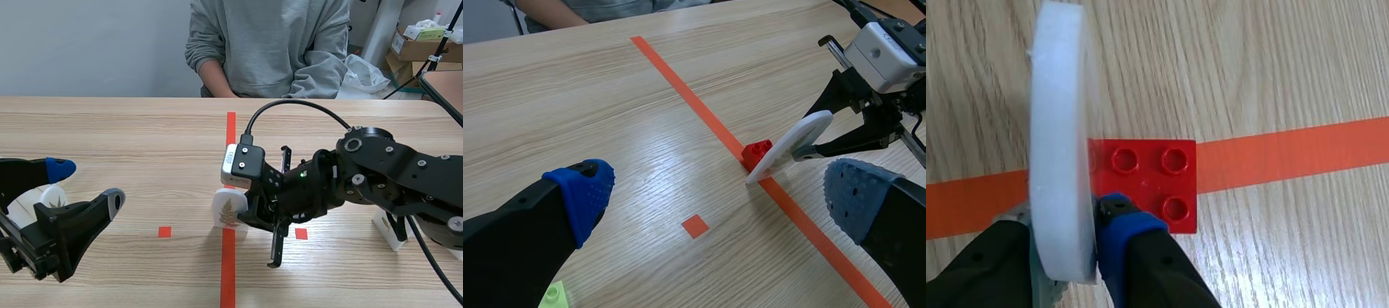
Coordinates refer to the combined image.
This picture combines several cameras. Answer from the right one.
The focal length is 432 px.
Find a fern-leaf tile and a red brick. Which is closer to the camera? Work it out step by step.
Fern-leaf tile: pixel (1061, 136), depth: about 8.6 cm
Red brick: pixel (1153, 182), depth: about 16.4 cm
Compare the depths: 8.6 < 16.4
Closer: fern-leaf tile
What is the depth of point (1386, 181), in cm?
18.7
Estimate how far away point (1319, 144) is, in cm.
18.3
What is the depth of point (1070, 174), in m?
0.087
